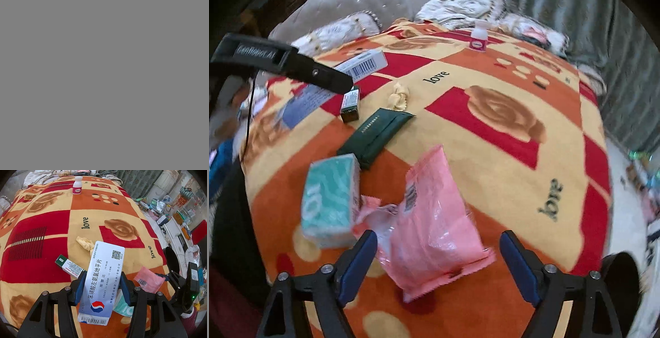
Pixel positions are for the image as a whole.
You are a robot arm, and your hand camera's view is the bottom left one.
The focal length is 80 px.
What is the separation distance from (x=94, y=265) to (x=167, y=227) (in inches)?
79.90

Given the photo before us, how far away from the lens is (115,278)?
0.103 m

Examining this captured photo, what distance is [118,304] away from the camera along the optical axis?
5.68 inches

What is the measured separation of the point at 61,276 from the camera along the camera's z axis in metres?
0.162

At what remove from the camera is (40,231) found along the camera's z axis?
18.9 cm

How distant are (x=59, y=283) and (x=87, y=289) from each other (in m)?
0.100

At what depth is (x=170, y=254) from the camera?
394mm

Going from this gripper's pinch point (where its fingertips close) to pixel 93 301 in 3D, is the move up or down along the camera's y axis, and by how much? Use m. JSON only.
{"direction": "down", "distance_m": 0.026}

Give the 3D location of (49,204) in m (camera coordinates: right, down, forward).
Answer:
(-0.234, -0.221, 0.245)

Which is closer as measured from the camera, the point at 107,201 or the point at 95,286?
the point at 95,286

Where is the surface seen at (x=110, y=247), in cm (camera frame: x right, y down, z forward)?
(1.2, -0.9, 11.4)

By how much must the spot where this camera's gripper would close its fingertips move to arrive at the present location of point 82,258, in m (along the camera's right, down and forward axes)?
(-0.050, -0.025, 0.064)

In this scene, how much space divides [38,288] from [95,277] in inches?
6.13

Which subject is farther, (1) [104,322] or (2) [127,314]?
(2) [127,314]

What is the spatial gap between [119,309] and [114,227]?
0.252 metres

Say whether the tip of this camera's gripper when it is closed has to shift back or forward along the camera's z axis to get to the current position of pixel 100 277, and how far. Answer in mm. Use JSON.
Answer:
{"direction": "back", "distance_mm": 30}

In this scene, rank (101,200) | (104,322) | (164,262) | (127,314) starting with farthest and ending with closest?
(101,200) → (164,262) → (127,314) → (104,322)

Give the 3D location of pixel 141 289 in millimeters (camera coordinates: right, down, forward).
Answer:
(44, 39, 75)

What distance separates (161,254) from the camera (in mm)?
290

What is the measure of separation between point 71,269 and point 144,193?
267.2 centimetres

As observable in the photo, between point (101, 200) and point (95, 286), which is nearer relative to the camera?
point (95, 286)

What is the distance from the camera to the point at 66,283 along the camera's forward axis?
159mm

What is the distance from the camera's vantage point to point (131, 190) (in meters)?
1.540

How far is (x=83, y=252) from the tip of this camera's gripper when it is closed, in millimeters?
95

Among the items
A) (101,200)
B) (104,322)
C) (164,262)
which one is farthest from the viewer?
(101,200)

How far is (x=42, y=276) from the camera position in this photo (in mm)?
147

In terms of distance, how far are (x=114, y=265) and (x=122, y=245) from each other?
0.152m
